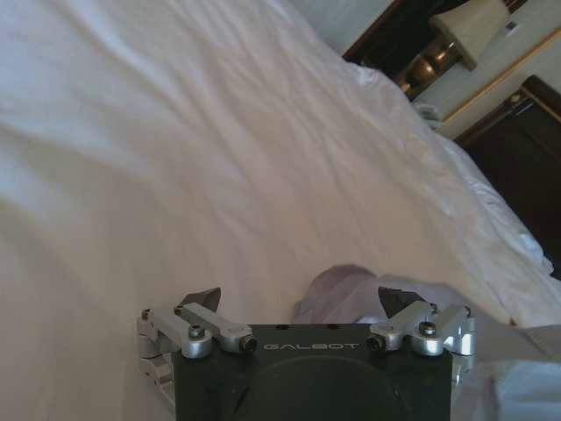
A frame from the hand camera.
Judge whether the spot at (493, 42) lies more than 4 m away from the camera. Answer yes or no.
No.
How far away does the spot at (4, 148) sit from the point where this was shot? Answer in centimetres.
Approximately 18.9 cm.
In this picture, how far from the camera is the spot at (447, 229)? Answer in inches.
Approximately 30.5 in.
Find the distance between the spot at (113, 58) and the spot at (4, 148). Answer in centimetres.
Approximately 14.6 cm.
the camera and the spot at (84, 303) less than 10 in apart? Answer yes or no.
Yes.
